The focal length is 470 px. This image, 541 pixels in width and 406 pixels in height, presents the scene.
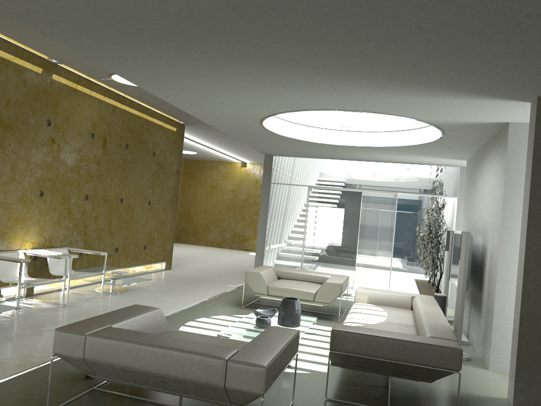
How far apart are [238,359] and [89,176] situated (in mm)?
5658

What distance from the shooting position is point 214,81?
4.57 m

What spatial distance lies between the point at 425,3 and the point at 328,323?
4.91 metres

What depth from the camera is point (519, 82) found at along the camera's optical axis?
3776 millimetres

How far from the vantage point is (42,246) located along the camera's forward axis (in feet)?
21.9

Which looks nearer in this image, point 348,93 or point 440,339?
point 440,339

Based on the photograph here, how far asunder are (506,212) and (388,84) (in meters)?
2.11

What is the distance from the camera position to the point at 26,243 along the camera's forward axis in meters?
6.40

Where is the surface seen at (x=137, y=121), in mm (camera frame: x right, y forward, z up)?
(-2497, 8806, 1534)

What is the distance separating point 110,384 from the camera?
3723 millimetres

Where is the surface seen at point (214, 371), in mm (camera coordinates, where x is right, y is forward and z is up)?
(-337, 2806, -1011)

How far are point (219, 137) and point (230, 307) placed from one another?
6.04 metres

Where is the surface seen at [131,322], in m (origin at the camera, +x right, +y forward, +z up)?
(-1.05, 3.55, -0.90)

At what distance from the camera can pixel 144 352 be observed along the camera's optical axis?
293 centimetres

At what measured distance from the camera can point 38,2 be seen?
307 centimetres

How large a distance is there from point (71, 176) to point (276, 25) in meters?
5.17

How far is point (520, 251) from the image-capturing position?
13.9 ft

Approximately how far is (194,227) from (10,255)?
39.8 feet

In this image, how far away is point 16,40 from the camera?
580 cm

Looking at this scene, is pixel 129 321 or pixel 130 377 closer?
pixel 130 377

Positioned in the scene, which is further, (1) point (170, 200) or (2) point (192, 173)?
(2) point (192, 173)

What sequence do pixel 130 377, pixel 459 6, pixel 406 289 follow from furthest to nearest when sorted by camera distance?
pixel 406 289 → pixel 130 377 → pixel 459 6

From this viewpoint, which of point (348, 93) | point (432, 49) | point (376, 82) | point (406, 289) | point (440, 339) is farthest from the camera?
point (406, 289)
